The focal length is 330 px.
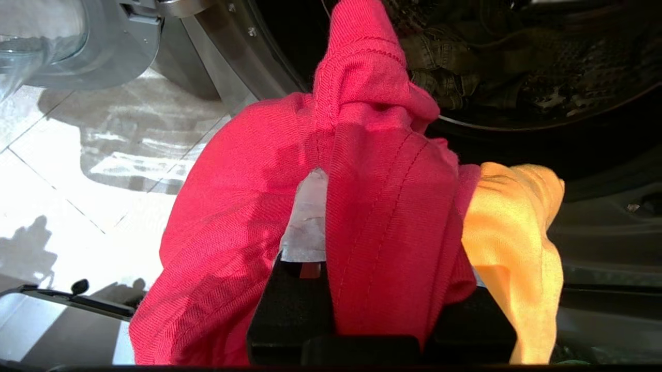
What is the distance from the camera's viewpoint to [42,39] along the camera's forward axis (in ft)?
1.192

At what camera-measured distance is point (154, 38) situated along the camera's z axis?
15.48 inches

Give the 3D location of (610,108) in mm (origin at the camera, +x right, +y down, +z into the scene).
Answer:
(272, -78, 327)

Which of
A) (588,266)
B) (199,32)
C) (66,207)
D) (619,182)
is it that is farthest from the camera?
(66,207)

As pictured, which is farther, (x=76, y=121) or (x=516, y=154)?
(x=76, y=121)

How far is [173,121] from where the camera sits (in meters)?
0.846

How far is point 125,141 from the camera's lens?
0.823m

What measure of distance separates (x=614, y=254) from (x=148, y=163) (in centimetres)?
89.0

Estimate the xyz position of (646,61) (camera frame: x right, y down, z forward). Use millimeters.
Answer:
(448, -183, 477)

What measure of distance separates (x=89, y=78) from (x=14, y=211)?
21.06 inches

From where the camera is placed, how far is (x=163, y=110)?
850 mm

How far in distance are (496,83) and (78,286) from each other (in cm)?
90.2

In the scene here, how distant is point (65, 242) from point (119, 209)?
0.438 feet

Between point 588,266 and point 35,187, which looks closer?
point 588,266

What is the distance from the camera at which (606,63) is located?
0.530 meters

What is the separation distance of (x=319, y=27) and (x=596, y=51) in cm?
47.1

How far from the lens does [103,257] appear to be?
29.68 inches

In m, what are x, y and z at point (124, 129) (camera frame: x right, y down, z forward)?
(-0.530, -0.147, 0.831)

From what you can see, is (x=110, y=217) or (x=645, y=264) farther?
(x=110, y=217)

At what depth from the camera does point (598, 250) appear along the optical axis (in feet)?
1.081

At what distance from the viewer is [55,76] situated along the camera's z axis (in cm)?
45.8

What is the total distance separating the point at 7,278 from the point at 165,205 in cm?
36.1

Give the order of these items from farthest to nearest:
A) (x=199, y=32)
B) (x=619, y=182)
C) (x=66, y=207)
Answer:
1. (x=66, y=207)
2. (x=199, y=32)
3. (x=619, y=182)
